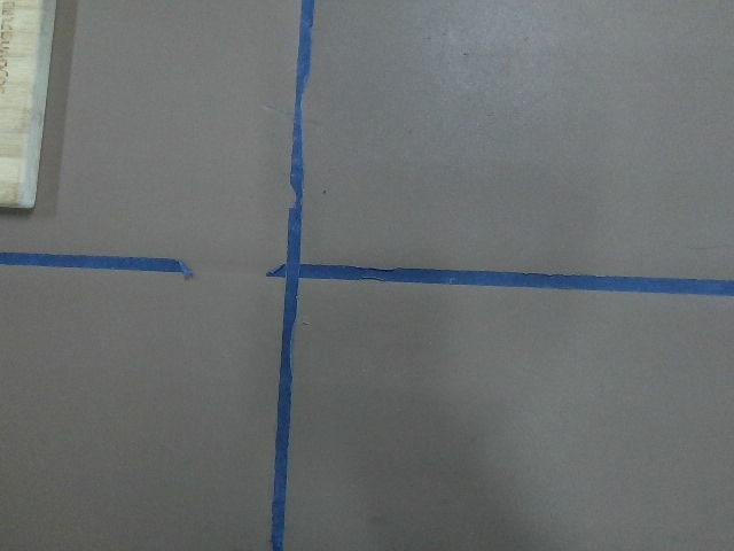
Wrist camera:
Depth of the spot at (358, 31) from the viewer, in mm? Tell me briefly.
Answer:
The spot at (358, 31) is at a depth of 383 mm.
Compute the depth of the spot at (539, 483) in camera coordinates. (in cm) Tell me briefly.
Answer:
In camera coordinates, the spot at (539, 483) has a depth of 35.7 cm.
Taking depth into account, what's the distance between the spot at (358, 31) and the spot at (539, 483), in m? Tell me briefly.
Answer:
The Euclidean distance from the spot at (358, 31) to the spot at (539, 483) measures 0.340 m.
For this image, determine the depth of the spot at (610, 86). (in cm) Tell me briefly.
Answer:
The spot at (610, 86) is at a depth of 35.8 cm.
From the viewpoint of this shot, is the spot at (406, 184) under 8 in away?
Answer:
Nope
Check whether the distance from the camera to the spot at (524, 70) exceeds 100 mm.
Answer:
Yep
